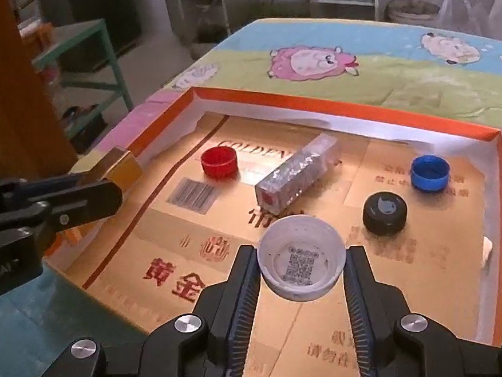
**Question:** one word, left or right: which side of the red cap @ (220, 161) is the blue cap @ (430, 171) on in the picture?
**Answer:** Right

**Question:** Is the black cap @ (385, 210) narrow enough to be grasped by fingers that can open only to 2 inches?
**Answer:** Yes

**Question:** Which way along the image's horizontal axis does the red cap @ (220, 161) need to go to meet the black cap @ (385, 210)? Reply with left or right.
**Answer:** Right

